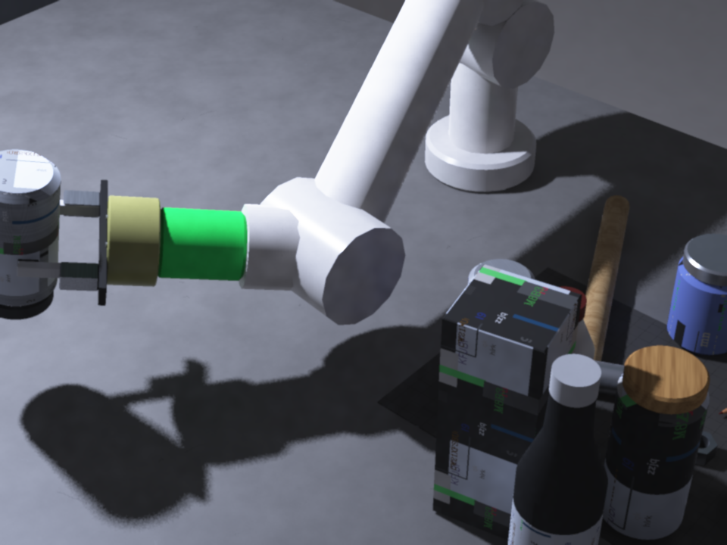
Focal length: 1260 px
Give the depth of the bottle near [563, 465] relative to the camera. About 79.1 centimetres.
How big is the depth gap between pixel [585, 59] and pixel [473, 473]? It's 204.8 centimetres farther away.
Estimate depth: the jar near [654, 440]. 88.9 centimetres or so.
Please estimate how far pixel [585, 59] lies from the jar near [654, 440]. The distance is about 220.7 centimetres.
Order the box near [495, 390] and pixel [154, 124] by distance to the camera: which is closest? The box near [495, 390] is in front.
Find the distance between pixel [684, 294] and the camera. I'd say 110.0 centimetres.
